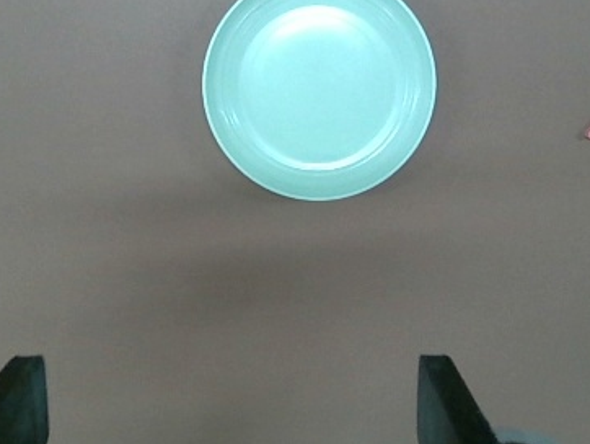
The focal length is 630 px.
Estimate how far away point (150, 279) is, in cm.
58.2
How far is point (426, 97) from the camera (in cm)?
53.6
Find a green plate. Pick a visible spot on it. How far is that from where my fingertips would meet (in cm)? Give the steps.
Where the fingertips would meet: pixel (234, 370), depth ~ 16.4 cm
Green plate: pixel (318, 66), depth ~ 55.0 cm
Ahead = object depth - fingertip depth = 55.0 - 16.4 = 38.6 cm
Right of the fingertips ~ 4.9 cm
Down from the fingertips ~ -11.9 cm
Distance = sqrt(ahead**2 + right**2 + down**2) = sqrt(38.6**2 + 4.9**2 + (-11.9)**2) = 40.7 cm
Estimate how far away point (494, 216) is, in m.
0.577
